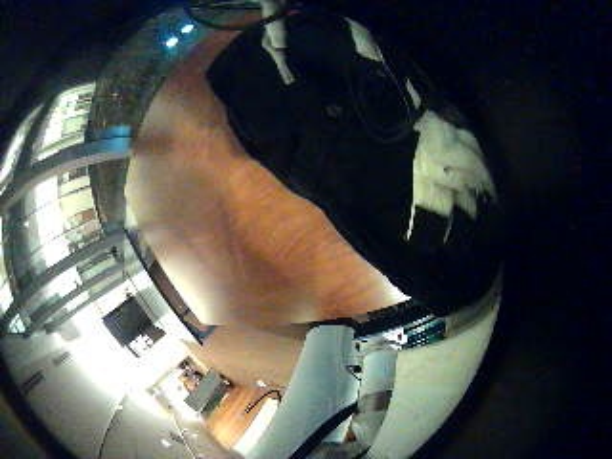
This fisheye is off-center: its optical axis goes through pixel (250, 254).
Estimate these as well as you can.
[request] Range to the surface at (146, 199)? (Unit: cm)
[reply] 34.1 cm, roughly.
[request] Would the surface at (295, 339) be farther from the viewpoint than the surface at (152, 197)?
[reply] Yes
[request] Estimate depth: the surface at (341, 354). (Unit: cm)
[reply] Around 72.0 cm.
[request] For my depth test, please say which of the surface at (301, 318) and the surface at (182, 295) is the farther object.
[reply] The surface at (182, 295) sits farther back.
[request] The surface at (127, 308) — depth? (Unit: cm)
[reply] That's 317.0 cm.
